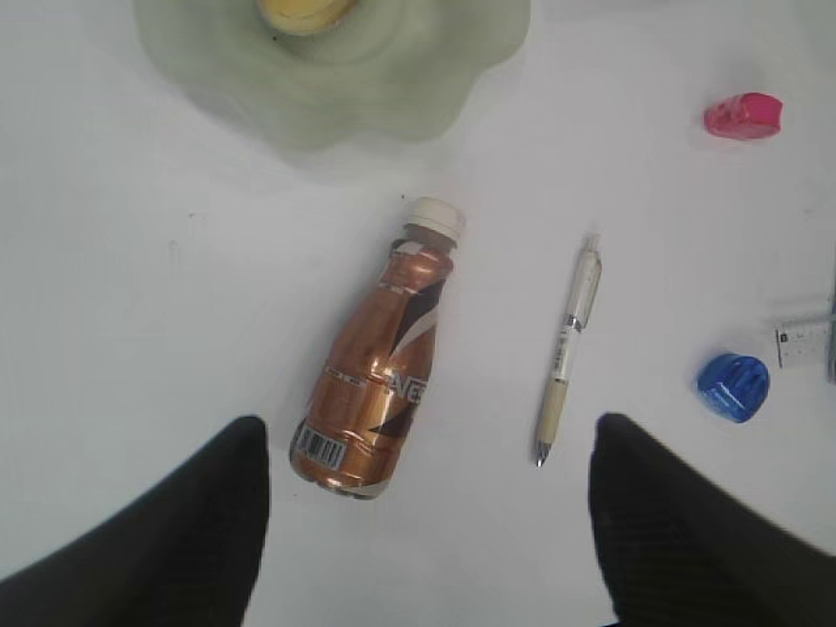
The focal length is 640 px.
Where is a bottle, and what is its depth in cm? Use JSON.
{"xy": [353, 431], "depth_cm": 32.9}
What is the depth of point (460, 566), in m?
0.40
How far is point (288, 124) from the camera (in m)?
0.38
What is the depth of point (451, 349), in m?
0.40
